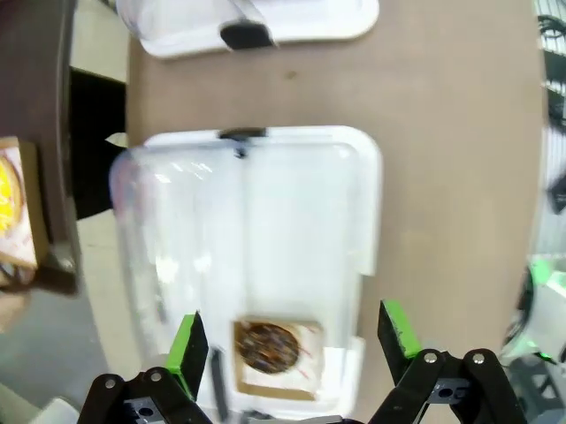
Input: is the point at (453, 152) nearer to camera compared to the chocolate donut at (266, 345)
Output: Yes
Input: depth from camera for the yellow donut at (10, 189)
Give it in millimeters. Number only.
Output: 240
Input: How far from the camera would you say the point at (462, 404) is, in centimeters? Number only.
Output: 8.2
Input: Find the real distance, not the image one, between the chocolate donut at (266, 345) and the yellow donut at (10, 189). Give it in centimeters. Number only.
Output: 37.7
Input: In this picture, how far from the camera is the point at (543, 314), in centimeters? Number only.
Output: 45.4
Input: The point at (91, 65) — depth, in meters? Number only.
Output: 1.301
